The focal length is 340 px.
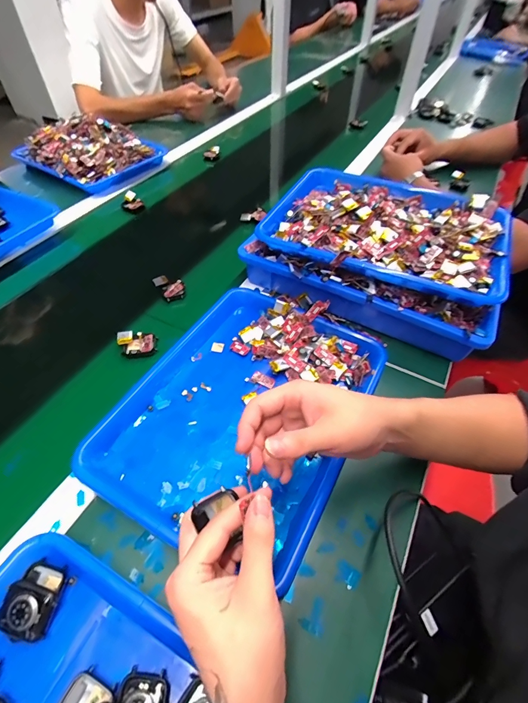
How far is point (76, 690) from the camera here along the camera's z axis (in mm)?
261

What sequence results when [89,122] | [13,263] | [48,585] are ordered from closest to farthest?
[48,585] < [13,263] < [89,122]

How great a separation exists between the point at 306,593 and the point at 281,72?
139.6cm

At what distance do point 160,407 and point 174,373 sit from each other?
5.3cm

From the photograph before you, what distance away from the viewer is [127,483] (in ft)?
1.175

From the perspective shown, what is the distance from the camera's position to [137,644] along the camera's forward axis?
28.7 centimetres

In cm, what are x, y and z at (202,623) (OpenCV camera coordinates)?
(-3.6, 16.0, 20.2)

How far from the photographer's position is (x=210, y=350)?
1.569 feet

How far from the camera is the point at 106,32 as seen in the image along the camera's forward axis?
973mm

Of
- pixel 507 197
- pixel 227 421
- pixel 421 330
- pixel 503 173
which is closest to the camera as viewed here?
pixel 227 421

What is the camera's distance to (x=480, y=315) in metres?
0.456

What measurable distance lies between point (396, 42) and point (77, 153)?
1687 millimetres

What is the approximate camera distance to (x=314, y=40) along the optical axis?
1.900 m

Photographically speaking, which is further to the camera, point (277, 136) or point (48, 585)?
point (277, 136)

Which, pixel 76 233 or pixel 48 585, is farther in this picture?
pixel 76 233

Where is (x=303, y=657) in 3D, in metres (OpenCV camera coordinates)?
(0.032, 0.253, 0.284)

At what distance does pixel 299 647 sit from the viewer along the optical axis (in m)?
0.288

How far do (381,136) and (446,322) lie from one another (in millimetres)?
993

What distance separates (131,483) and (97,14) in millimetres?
1254

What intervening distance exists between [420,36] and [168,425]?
135.0 cm

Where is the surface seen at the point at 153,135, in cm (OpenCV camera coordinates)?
(-32.4, -63.4, 100.7)

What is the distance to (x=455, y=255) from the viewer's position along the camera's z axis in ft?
1.469

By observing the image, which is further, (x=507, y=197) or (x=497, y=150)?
(x=507, y=197)
